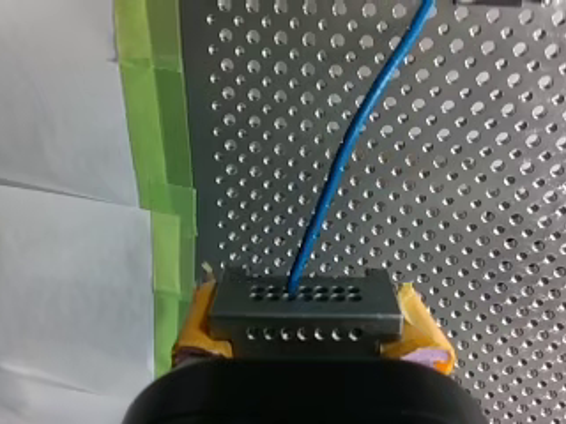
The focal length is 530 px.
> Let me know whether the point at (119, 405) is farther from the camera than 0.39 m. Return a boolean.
true
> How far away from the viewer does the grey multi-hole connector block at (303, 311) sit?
about 0.113 m
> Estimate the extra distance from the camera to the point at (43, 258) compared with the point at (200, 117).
about 0.102 m
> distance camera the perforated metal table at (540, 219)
about 0.394 m
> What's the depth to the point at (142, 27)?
about 0.395 m
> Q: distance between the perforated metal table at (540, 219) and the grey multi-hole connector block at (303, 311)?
about 0.338 m
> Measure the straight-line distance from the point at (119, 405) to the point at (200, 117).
about 0.343 m
